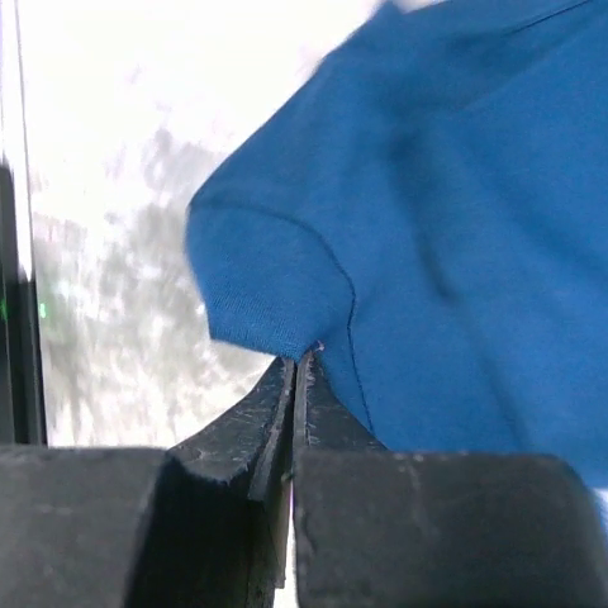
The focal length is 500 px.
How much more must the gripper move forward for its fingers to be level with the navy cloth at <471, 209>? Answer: About 0.081 m.
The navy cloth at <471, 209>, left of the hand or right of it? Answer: Right.
